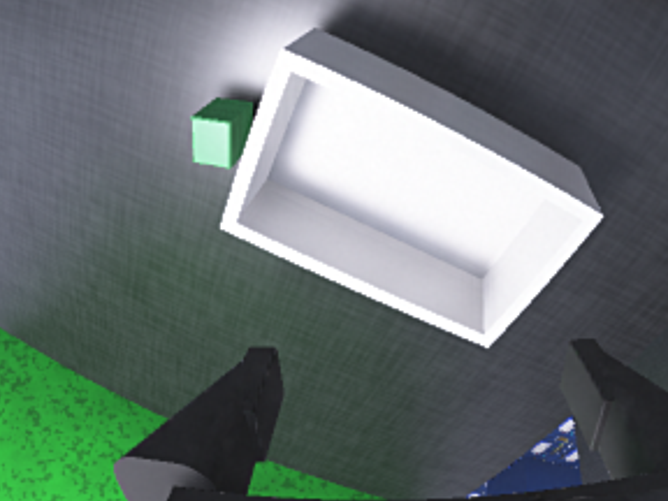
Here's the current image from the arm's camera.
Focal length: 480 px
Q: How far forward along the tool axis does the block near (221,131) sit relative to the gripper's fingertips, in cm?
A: 13.7 cm
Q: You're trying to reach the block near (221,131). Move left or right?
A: left
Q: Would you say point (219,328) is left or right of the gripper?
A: left
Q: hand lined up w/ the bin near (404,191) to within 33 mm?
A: yes
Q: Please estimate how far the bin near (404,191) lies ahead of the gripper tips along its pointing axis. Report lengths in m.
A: 0.169 m
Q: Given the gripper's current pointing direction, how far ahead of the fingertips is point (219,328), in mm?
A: 228 mm
